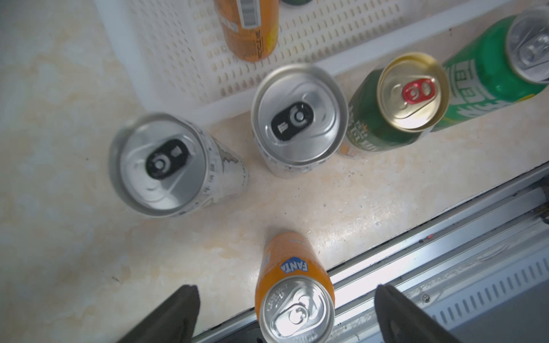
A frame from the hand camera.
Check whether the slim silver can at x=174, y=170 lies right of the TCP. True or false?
False.
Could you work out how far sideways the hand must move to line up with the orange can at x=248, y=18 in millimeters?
Left 29 mm.
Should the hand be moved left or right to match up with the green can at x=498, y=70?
Right.
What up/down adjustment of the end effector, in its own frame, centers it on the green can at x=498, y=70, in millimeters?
Up 92 mm.
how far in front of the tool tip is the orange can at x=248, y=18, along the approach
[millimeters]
159 mm.
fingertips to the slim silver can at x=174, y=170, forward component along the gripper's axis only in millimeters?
33 mm.
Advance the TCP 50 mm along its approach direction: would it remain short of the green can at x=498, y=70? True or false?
True.
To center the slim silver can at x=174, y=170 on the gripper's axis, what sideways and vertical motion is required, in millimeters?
Left 58 mm, up 45 mm.
